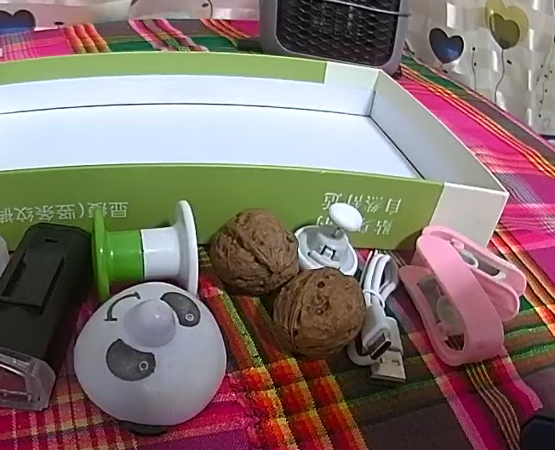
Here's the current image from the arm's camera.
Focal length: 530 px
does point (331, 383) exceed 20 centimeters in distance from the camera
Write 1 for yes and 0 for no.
0
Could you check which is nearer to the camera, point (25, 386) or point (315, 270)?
point (25, 386)
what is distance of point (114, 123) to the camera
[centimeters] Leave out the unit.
27.8
